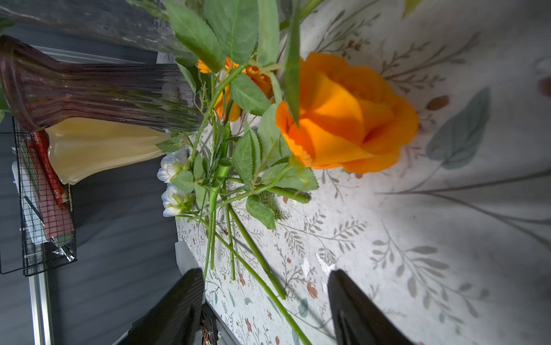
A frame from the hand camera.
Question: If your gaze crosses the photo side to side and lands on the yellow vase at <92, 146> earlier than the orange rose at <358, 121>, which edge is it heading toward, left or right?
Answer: right

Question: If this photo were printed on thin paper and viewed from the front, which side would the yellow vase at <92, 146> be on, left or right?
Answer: left

